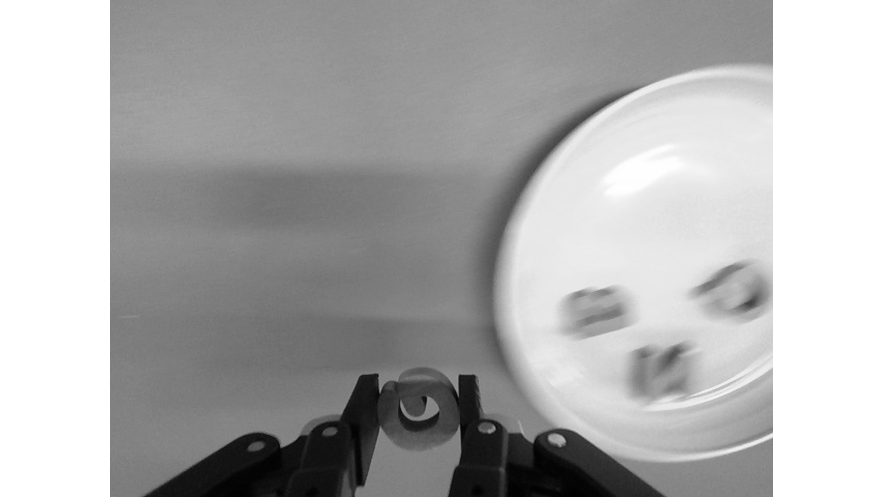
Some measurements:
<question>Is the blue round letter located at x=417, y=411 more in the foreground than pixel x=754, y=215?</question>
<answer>Yes</answer>
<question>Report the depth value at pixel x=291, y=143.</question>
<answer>Roughly 20.3 centimeters.</answer>
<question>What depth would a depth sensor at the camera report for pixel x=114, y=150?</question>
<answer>That's 20.3 centimeters.</answer>
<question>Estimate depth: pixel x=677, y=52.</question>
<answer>About 19.5 centimeters from the camera.</answer>
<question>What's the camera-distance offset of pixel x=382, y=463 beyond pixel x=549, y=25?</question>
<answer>It's 5.0 centimeters farther away.</answer>
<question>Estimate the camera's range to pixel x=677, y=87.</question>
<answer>17.6 centimeters from the camera.</answer>
